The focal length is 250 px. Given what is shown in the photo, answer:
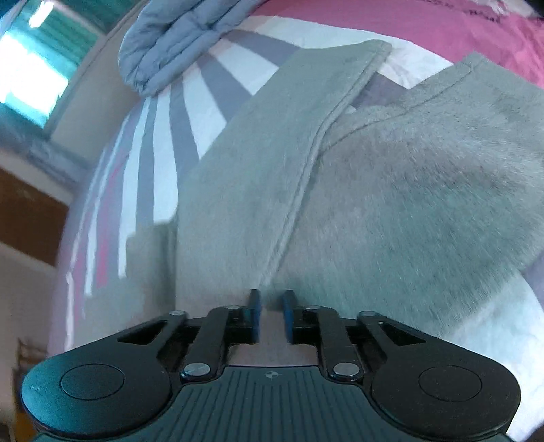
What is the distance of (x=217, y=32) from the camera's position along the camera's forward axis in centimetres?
56.2

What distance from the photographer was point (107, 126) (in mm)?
1327

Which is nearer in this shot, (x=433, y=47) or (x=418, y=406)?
(x=418, y=406)

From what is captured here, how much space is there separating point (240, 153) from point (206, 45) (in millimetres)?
622

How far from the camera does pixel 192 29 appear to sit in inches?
21.39

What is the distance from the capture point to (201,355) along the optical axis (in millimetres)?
63

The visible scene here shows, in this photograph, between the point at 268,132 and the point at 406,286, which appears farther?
the point at 268,132

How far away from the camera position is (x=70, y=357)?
0.05 m

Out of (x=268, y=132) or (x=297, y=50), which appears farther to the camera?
(x=297, y=50)

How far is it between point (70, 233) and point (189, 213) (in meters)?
0.94

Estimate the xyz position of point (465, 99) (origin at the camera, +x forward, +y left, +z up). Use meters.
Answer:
(0.126, -0.137, 0.099)

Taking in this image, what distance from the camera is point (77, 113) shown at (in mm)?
1167

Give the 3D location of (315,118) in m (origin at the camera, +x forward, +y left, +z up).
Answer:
(0.179, -0.031, 0.090)

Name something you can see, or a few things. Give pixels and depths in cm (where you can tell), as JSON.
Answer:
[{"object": "window", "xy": [31, 78]}, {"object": "pants", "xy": [391, 204], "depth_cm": 12.9}, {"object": "wooden panel", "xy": [27, 218]}]

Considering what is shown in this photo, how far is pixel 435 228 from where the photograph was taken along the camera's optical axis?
4.37 inches

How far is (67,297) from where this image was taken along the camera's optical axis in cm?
54.8

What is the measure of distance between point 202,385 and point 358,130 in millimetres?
171

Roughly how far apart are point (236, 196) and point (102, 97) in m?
1.68
